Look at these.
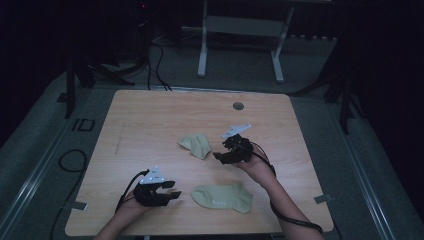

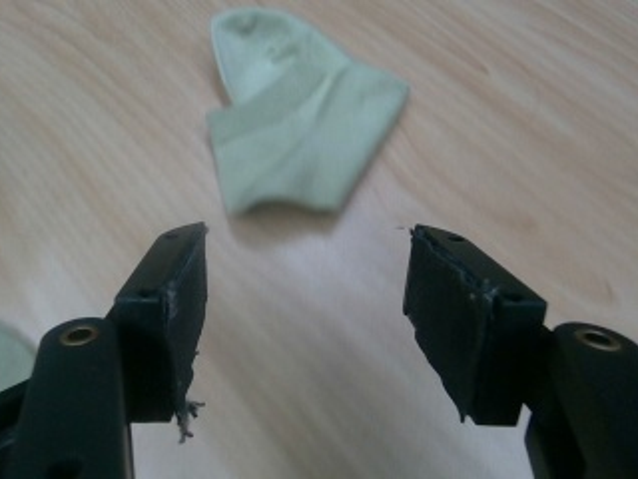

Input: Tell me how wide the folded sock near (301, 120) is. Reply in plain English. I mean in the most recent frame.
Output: 0.094 m
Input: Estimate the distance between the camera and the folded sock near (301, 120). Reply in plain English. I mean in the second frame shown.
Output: It's about 0.222 m away.
